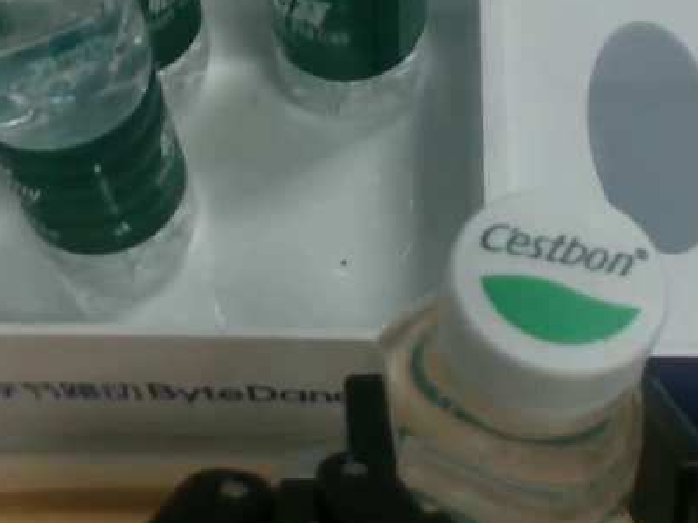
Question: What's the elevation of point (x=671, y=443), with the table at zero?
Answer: roughly 0.194 meters

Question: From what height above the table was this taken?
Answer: roughly 0.347 meters

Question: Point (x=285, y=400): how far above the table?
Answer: roughly 0.037 meters

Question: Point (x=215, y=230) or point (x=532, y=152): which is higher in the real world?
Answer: point (x=532, y=152)

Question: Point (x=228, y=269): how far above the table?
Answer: roughly 0.000 meters

